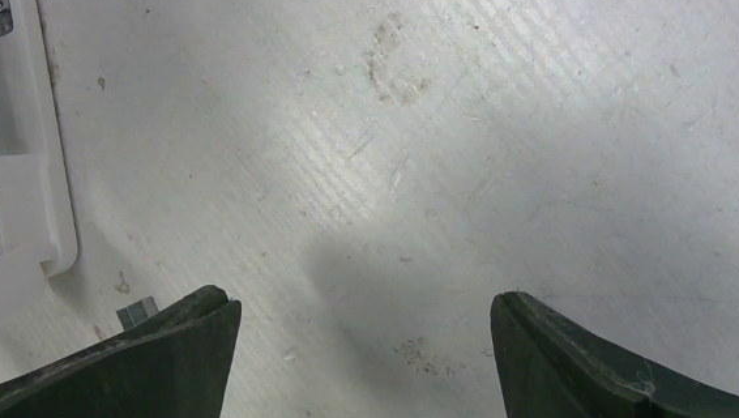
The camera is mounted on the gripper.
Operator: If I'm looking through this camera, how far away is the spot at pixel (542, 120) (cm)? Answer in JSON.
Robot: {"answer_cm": 15.5}
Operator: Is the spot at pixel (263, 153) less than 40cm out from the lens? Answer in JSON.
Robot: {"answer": true}
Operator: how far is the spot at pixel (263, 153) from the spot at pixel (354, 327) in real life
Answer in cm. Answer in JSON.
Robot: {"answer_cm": 6.2}
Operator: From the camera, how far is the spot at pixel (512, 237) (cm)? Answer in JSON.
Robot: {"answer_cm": 16.1}
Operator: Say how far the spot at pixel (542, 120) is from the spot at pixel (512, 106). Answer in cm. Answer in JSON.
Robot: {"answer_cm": 0.9}
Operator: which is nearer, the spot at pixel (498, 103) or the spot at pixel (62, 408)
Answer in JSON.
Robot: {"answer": "spot at pixel (62, 408)"}
